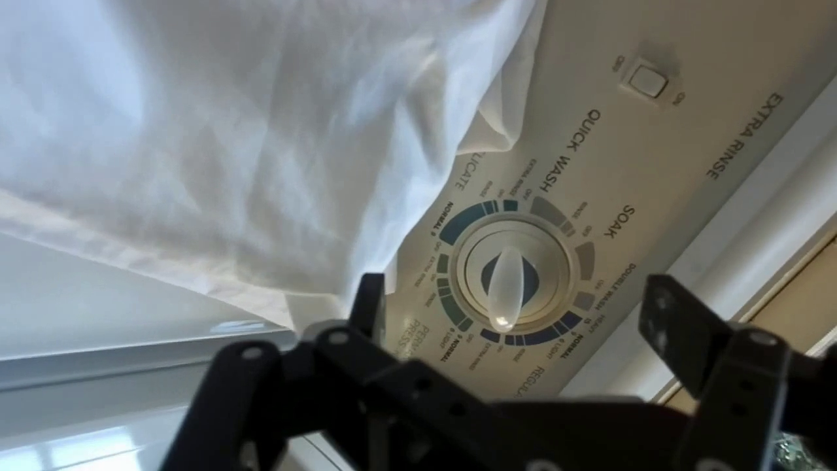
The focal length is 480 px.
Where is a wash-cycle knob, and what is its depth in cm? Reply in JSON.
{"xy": [513, 276], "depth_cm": 24.9}
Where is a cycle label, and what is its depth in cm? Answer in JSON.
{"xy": [470, 173], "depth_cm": 26.2}
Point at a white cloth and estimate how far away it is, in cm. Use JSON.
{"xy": [281, 138], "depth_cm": 15.6}
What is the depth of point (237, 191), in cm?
15.0
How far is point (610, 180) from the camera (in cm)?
24.4
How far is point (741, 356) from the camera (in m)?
0.11
